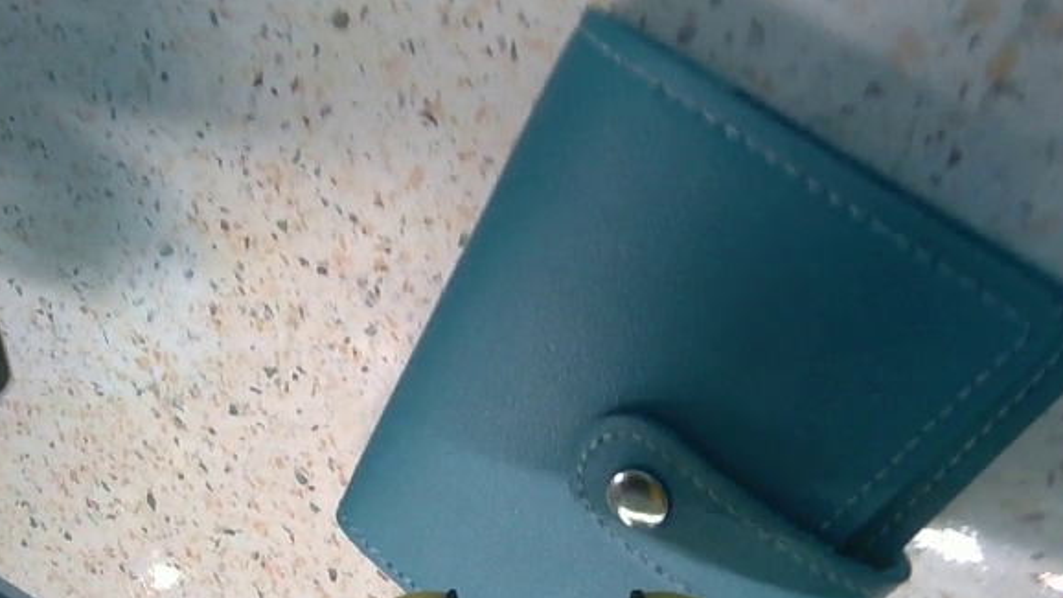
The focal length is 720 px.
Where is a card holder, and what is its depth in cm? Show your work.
Location: (696, 306)
Opposite edges: (447, 285), (902, 557)
Span in pixels = √((902 - 447)² + (557 - 285)²) = 530 px
Actual span ≈ 8.0 cm
Depth = focal length · actual span / span in pixels = 720 · 8.0 / 530 = 10.9 cm
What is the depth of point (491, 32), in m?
0.117
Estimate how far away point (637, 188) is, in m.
0.100
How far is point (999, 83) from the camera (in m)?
0.090
